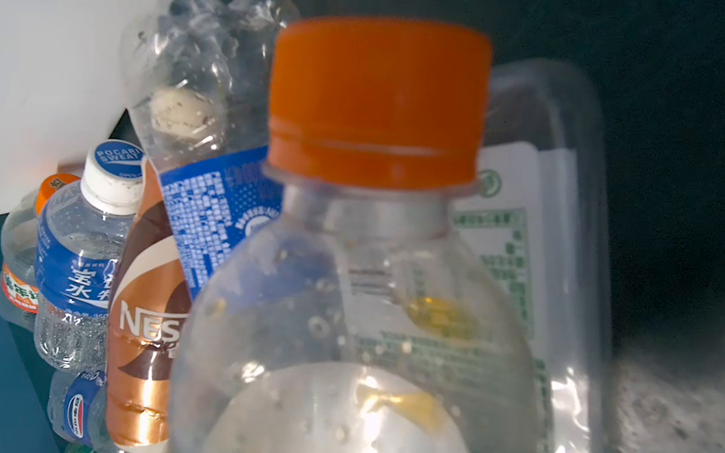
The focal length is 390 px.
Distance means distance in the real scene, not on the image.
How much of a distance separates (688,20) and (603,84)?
0.70 inches

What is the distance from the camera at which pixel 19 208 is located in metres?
0.237

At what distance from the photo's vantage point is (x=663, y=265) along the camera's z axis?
0.106m

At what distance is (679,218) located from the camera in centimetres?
10.3

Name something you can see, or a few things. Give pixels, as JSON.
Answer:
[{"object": "orange cap", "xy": [382, 98]}]

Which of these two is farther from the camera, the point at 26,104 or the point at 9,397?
the point at 9,397

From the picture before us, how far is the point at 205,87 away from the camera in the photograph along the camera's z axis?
11.2 cm

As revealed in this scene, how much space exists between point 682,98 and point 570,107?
0.072ft

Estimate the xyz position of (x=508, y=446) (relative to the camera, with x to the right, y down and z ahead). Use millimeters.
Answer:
(26, 38, 73)

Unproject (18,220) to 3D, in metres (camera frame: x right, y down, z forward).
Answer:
(-0.224, -0.004, 0.235)

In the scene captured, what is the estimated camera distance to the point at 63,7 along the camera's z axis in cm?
14.3

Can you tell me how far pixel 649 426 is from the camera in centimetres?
11.4

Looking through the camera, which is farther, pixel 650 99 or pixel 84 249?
pixel 84 249

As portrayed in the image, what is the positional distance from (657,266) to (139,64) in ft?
0.498

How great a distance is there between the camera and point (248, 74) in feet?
0.377

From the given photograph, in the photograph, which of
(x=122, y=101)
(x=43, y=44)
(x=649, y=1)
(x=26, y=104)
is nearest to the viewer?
(x=649, y=1)

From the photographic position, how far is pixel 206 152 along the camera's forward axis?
11.2 centimetres

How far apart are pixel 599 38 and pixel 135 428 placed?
0.220 metres
